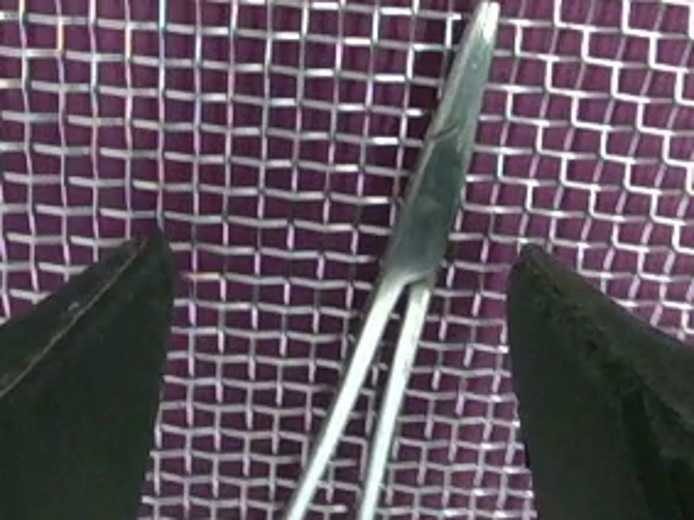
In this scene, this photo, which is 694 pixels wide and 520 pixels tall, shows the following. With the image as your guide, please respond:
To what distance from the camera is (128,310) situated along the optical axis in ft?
0.40

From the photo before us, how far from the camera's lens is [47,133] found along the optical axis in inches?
5.64

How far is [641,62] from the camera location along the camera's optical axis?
0.466 feet

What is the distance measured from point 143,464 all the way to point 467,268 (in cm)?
5.9

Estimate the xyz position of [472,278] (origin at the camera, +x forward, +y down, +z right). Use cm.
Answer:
(16.0, 0.3, 2.1)

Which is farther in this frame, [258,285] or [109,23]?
[258,285]

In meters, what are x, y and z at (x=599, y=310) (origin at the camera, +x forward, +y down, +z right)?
(0.113, 0.006, 0.029)

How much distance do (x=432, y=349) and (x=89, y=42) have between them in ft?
0.25

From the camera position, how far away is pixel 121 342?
0.12 m

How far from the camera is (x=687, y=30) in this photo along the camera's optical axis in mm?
140

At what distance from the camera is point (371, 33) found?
0.14 meters

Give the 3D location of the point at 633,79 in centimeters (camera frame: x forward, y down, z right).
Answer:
(14.6, -2.8, 4.4)

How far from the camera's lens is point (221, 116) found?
144 millimetres

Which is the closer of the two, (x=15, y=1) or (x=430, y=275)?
(x=15, y=1)

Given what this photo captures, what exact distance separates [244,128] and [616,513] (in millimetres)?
79

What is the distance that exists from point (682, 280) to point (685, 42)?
4.1cm

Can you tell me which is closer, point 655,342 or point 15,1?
point 655,342

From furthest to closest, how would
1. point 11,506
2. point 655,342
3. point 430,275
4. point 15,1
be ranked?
1. point 430,275
2. point 15,1
3. point 655,342
4. point 11,506

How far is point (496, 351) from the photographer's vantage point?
16.6 cm

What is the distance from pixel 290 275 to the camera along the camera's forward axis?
0.16 m

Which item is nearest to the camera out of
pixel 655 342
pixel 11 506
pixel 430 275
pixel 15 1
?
pixel 11 506

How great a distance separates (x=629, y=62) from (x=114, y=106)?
3.05 inches

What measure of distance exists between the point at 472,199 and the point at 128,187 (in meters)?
0.05
